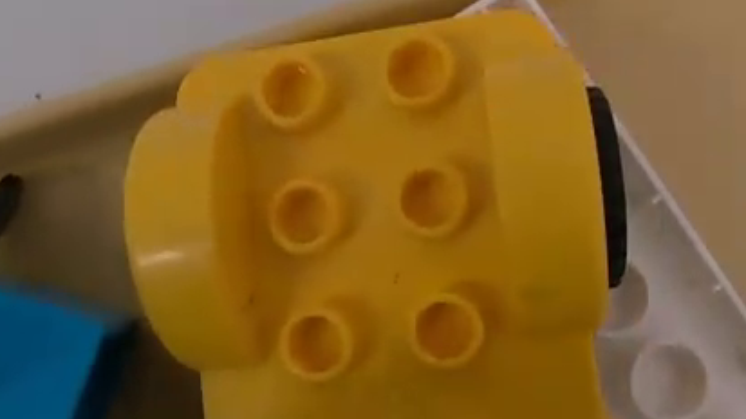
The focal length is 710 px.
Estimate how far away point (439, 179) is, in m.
0.080
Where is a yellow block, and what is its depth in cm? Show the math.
Position in the image: (363, 214)
Endpoints: (204, 406), (594, 358)
Span in the image = √((594 - 204)² + (406 - 358)²) = 393 px
Real span ≈ 4.5 cm
Depth = focal length × real span / span in the image = 710 × 4.5 / 393 = 8.1 cm
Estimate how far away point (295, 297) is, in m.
0.080
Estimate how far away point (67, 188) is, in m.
0.114
